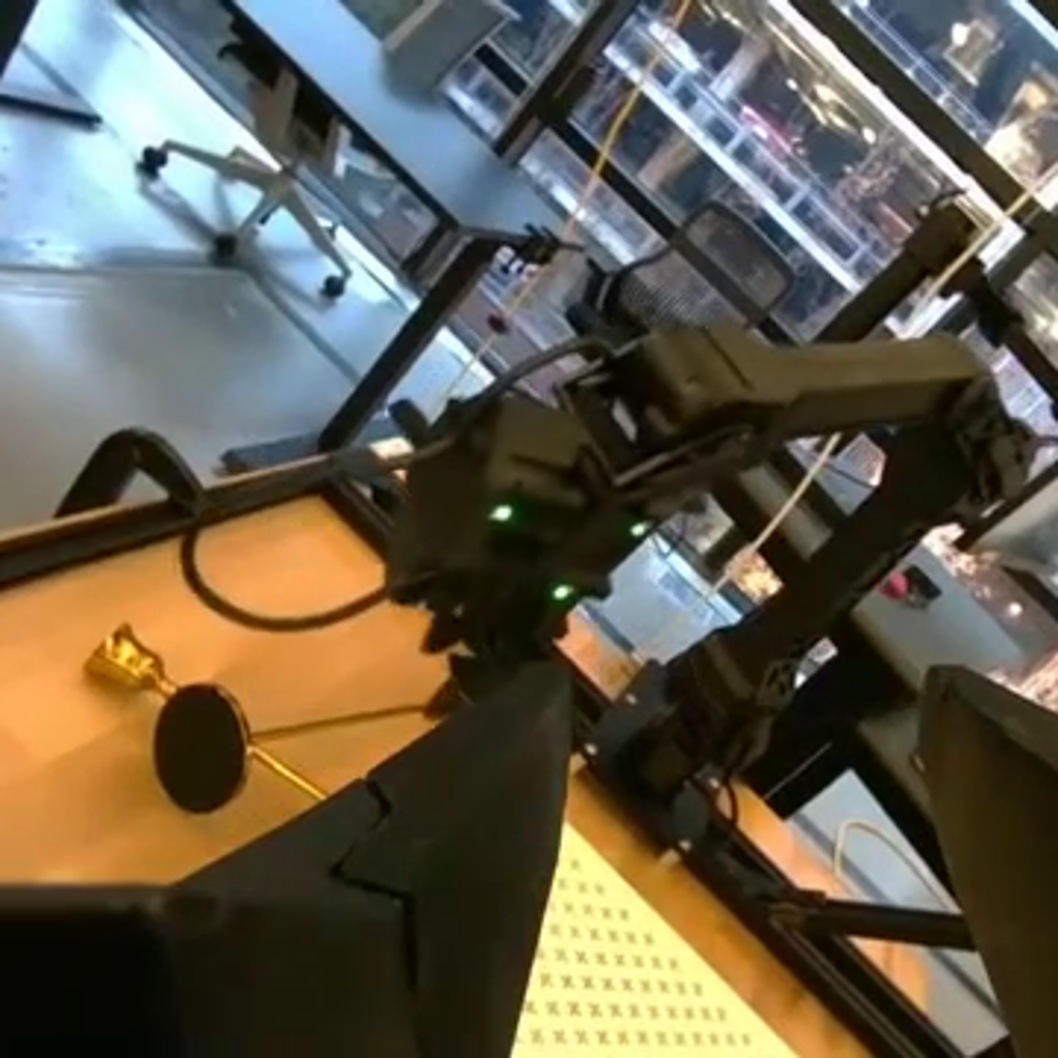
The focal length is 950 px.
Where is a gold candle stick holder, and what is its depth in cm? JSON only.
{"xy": [207, 747], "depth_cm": 50.2}
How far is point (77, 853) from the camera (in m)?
0.444
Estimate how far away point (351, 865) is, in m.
0.061
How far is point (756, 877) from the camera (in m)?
0.785
